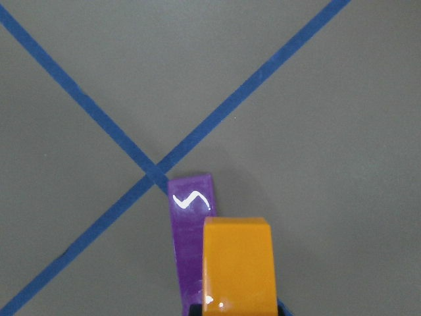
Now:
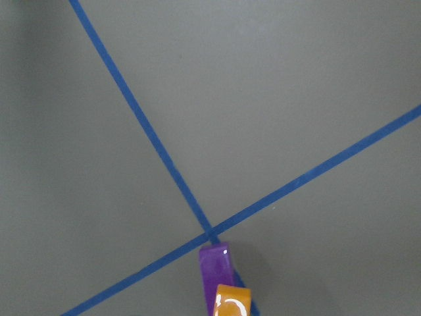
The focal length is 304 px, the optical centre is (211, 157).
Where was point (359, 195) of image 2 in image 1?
[345, 75]
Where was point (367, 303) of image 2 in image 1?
[382, 216]
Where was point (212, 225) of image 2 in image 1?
[155, 161]
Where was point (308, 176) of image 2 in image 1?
[274, 63]
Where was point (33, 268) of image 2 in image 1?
out of view
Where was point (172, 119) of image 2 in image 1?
[64, 21]
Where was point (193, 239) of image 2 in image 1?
[133, 187]
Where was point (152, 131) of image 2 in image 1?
[38, 45]
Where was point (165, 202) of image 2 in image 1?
[80, 145]
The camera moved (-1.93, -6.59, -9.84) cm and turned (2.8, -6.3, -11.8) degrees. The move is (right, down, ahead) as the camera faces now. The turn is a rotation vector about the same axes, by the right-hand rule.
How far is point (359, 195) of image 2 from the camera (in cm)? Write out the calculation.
Same point in image 1: (345, 75)
Lens distortion: small
With the camera's turn undone = (345, 75) rotated by (-2.8, 6.3, 11.8) degrees = (399, 120)
Disparity in y = 120 - 195 = -75 px
Pixels from centre = 120 - 157 = -37 px
Depth = (focal length * move down - pixels from centre * move ahead) / disparity = (304 * (-6.59) - (-37) * (-9.84)) / (-75) = (-2003.36 - 364.08) / (-75) = -2367.44 / (-75) = 31.6 cm
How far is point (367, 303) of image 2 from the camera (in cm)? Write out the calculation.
Same point in image 1: (382, 216)
Lens distortion: small
With the camera's turn undone = (382, 216) rotated by (-2.8, 6.3, 11.8) degrees = (413, 277)
Disparity in x = 413 - 367 = 46 px
Pixels from centre = 413 - 211 = 202 px
Depth = (focal length * move right - pixels from centre * move ahead) / disparity = (304 * (-1.93) - 202 * (-9.84)) / 46 = (-586.72 - (-1987.68)) / 46 = 1400.96 / 46 = 30.5 cm
